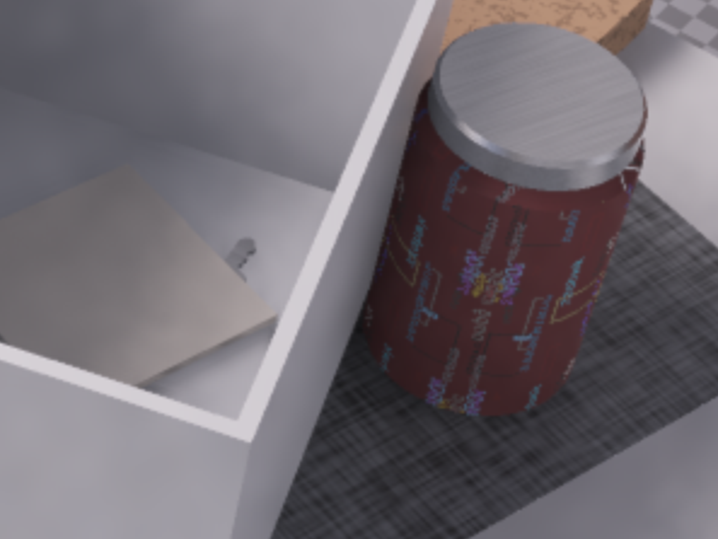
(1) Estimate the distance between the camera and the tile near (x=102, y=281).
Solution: approx. 39.4in
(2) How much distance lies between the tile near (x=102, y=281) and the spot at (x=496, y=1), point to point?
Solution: approx. 10.0in
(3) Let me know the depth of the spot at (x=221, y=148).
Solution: approx. 42.2in
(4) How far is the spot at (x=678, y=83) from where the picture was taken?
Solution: approx. 45.9in
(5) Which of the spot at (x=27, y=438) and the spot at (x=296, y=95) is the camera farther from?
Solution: the spot at (x=296, y=95)
